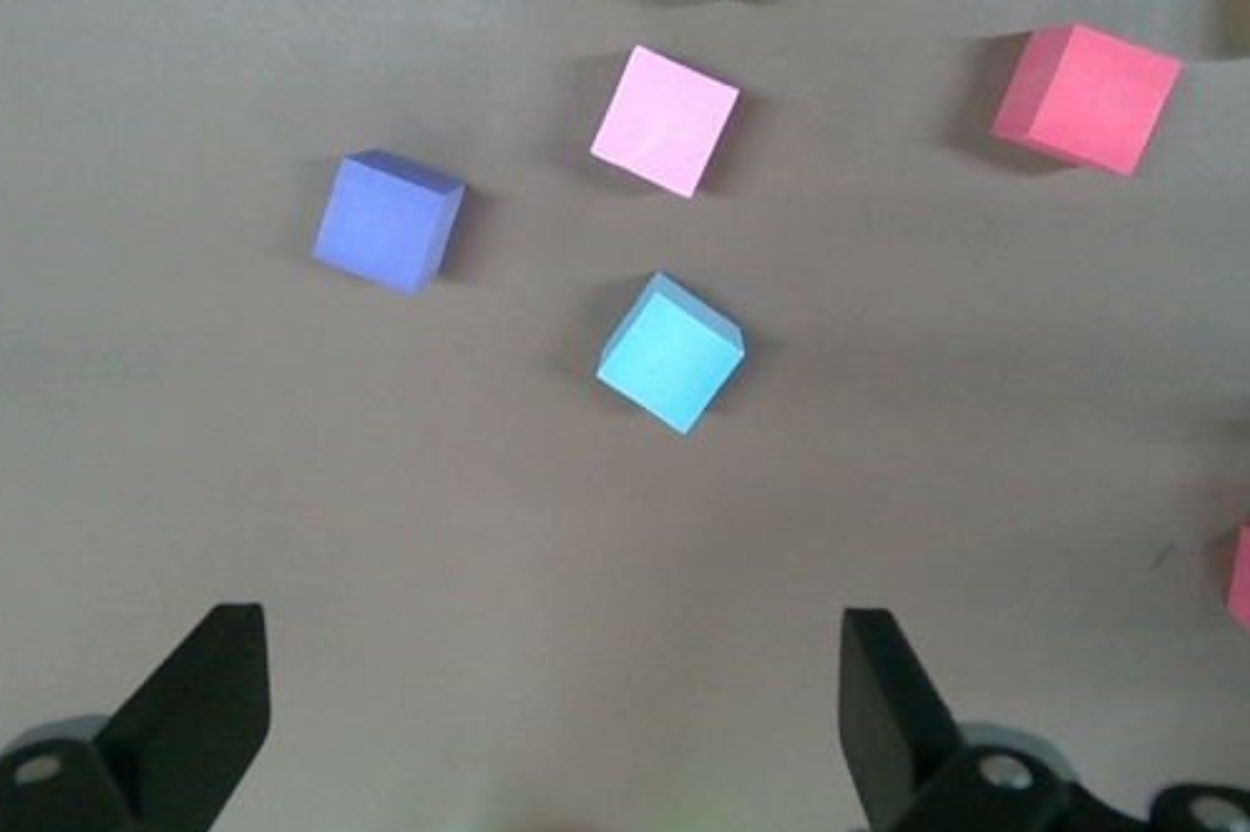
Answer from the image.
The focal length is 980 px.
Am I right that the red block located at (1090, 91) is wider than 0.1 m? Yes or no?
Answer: no
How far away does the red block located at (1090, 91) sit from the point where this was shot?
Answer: 0.500 m
